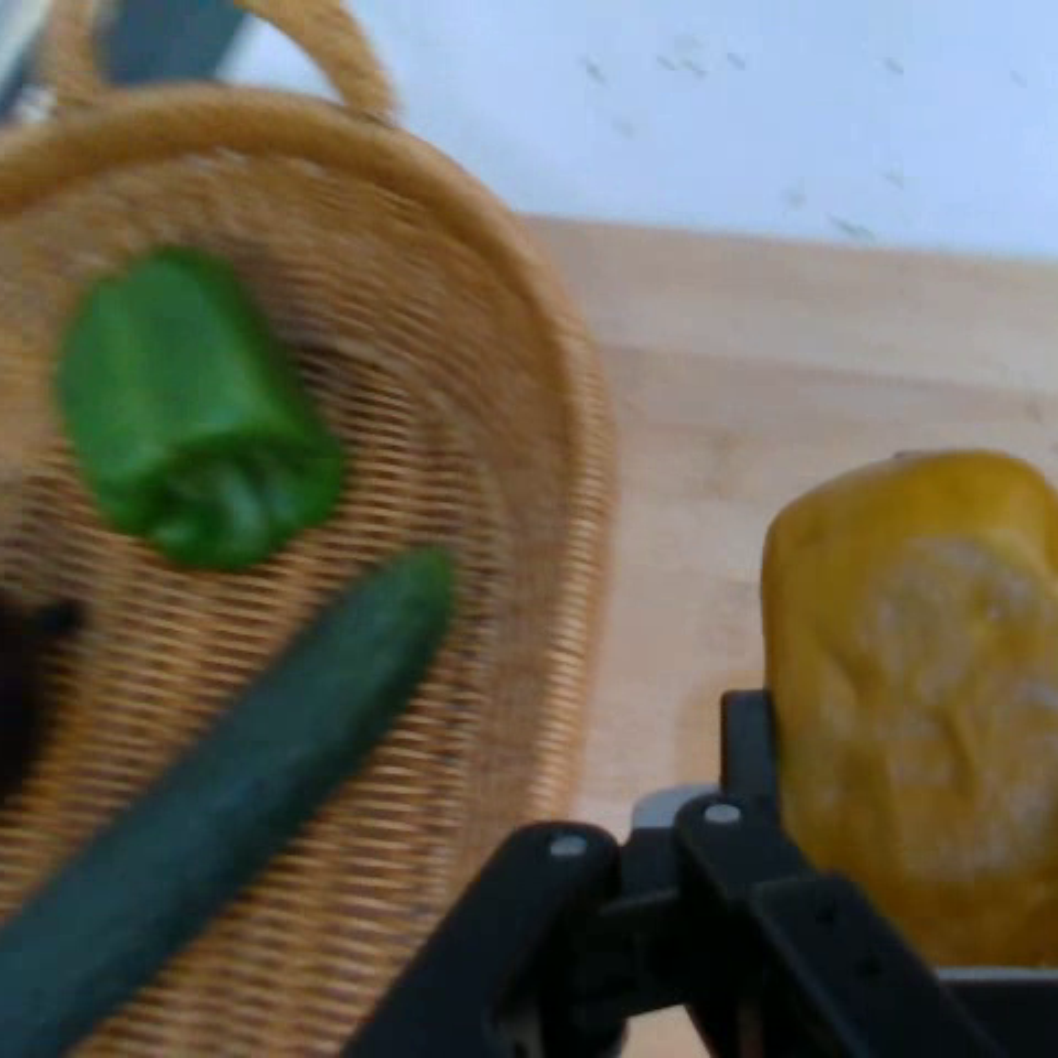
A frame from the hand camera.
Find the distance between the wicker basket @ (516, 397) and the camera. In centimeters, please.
The wicker basket @ (516, 397) sits about 40.4 cm away.
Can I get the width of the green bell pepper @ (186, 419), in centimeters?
It measures about 6.3 cm.
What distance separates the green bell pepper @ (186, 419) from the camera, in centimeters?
Around 36.1 cm.
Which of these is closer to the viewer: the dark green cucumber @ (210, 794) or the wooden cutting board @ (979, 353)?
The dark green cucumber is the nearer one.
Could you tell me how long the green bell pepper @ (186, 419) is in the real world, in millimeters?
Looks like 90 mm.
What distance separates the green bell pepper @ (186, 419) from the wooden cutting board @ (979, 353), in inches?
About 9.0 in.
